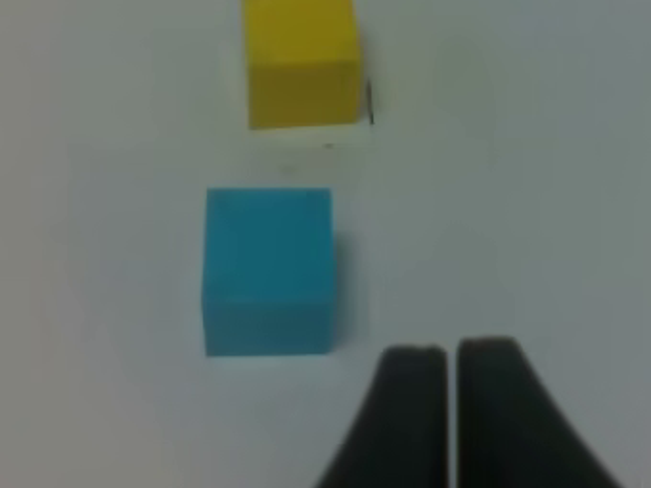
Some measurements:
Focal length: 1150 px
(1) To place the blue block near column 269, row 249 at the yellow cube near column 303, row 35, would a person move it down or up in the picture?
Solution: Up.
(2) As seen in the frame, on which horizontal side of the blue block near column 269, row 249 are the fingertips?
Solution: Right.
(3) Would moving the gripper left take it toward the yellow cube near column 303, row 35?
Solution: Yes.
